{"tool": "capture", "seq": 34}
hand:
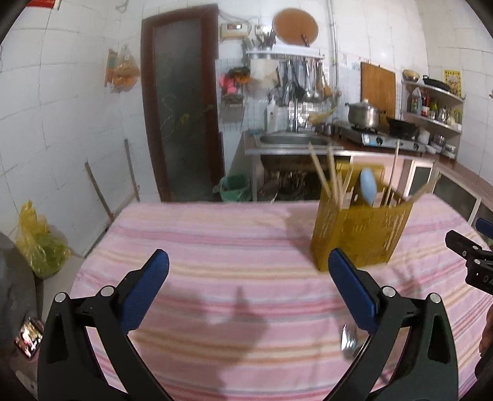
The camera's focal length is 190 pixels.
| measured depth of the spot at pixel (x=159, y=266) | 0.10m |
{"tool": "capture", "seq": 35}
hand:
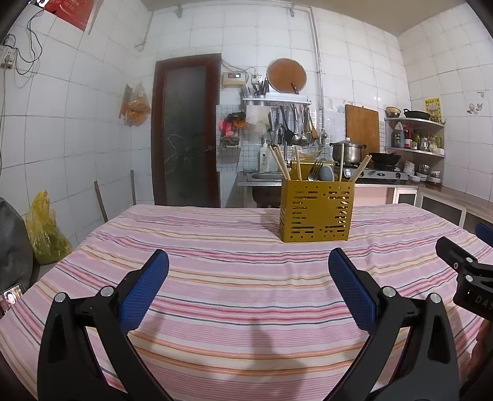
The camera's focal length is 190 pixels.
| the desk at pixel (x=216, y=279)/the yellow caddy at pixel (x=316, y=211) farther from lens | The yellow caddy |
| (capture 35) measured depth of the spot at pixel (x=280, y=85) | 1.50m |
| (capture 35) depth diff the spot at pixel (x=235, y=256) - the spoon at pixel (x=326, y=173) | -0.08m |
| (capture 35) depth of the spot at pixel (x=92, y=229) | 1.07m |
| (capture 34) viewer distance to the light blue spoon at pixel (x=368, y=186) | 0.28m |
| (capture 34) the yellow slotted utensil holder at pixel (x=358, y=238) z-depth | 0.26m |
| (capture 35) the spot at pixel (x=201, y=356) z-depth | 0.14m |
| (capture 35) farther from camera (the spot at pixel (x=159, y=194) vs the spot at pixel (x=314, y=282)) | The spot at pixel (x=159, y=194) |
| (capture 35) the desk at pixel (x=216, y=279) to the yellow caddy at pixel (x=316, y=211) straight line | 0.24m |
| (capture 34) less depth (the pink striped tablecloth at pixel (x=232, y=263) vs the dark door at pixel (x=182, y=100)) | The pink striped tablecloth |
